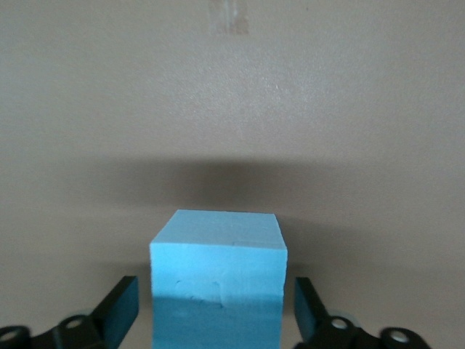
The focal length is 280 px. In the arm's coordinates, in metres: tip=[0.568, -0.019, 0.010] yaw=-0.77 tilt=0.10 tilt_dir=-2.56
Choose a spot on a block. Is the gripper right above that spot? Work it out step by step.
Block: pixel (218, 270)
Where the gripper would land: (217, 284)
Error right in the image ≈ 0.005 m
Error up in the image ≈ 0.029 m
Image right, in the arm's axes = (cos(yaw), sin(yaw)) = (cos(-0.77), sin(-0.77)) = (0.718, -0.696)
Image up, in the arm's axes = (-sin(yaw), cos(yaw)) = (0.696, 0.718)
Move = error right × image right + error up × image up = 0.005 × (0.718, -0.696) + 0.029 × (0.696, 0.718) = (0.024, 0.017) m
New position = tip + move = (0.568, -0.019) + (0.024, 0.017) = (0.592, -0.002) m
Distance to move = √(0.024² + 0.017²) = 0.029 m
Lined up (within 0.02 m)? 0.029 ≥ 0.02, so no
